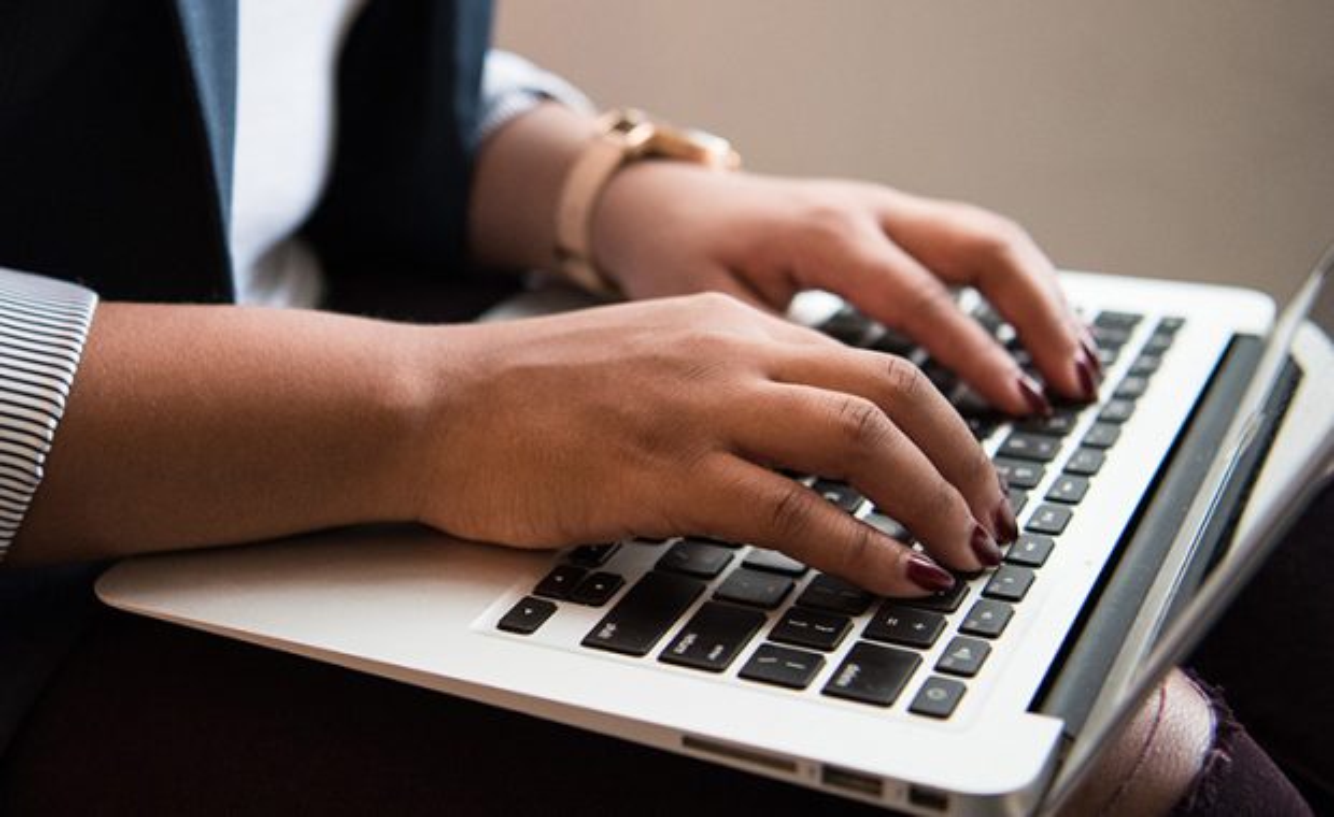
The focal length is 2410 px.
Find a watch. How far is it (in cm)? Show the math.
Position in the image: (605, 164)
Opposite edges: (556, 256), (672, 125)
Size in the image = √((672 - 556)² + (256 - 125)²) = 175 px
Real size ≈ 6.7 cm
Depth = focal length × real size / size in the image = 2410 × 6.7 / 175 = 92.3 cm
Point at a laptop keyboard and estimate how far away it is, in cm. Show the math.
Position in the image: (840, 607)
Opposite edges: (511, 633), (1182, 323)
Size in the image = √((1182 - 511)² + (633 - 323)²) = 739 px
Real size ≈ 19.4 cm
Depth = focal length × real size / size in the image = 2410 × 19.4 / 739 = 63.3 cm
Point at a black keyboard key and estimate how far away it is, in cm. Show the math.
Position in the image: (644, 613)
Opposite edges: (594, 648), (696, 579)
Size in the image = √((696 - 594)² + (648 - 579)²) = 123 px
Real size ≈ 3.2 cm
Depth = focal length × real size / size in the image = 2410 × 3.2 / 123 = 62.7 cm
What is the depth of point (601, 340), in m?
0.688
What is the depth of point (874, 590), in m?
0.628
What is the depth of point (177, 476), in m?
0.666
